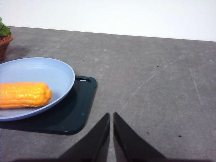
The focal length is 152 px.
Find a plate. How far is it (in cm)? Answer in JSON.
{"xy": [51, 72], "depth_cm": 37.1}
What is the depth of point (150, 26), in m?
0.652
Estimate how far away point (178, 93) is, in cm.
34.3
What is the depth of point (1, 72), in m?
0.346
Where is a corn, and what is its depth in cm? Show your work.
Position in the image: (23, 95)
Endpoints: (24, 82), (26, 107)
Size in pixels = √((26 - 24)² + (107 - 82)²) = 25 px
True size ≈ 4.4 cm
Distance from the camera = focal length × true size / size in pixels = 152 × 4.4 / 25 = 26.8 cm
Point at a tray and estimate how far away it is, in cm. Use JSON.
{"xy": [72, 115], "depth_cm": 27.1}
